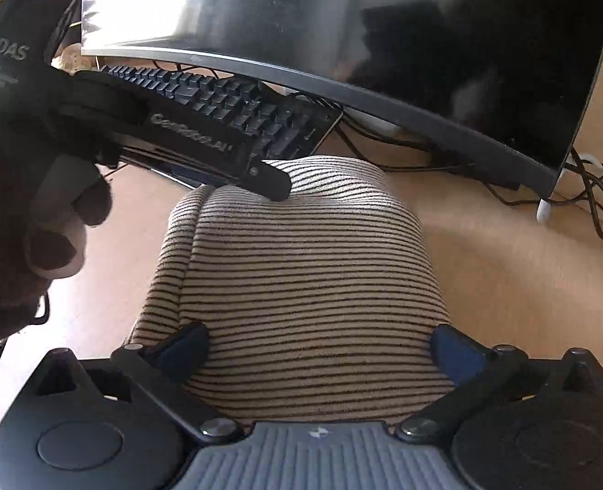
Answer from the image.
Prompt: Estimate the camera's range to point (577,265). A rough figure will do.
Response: 244 mm

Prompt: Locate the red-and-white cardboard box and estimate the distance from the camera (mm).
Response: not in this picture

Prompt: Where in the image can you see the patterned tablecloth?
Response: not in the image

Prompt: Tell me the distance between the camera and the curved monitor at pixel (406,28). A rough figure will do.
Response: 179 mm

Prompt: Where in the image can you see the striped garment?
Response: (301,275)

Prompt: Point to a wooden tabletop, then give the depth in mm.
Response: (521,266), 243 mm

